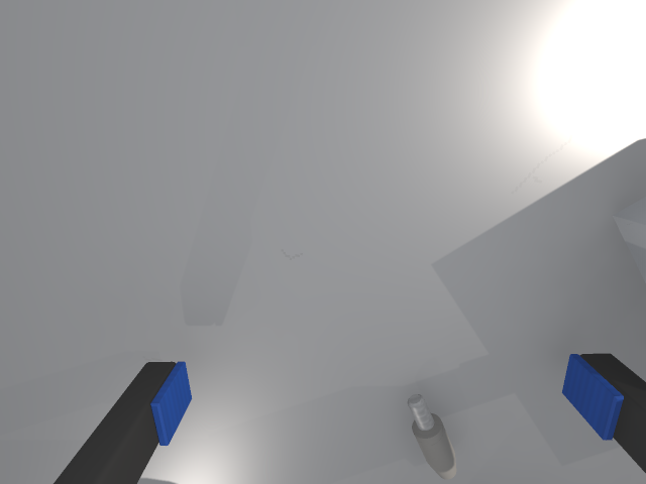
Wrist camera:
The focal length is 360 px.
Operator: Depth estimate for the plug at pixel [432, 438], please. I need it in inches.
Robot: 4.3 inches.
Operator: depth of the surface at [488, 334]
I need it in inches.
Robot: 4.3 inches.
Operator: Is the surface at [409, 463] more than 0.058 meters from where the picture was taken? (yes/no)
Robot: Yes.
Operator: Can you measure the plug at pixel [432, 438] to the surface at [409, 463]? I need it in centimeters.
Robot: 2.4 centimeters.
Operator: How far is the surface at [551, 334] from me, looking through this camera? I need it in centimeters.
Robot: 10.9 centimeters.
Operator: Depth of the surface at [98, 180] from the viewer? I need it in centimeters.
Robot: 10.1 centimeters.
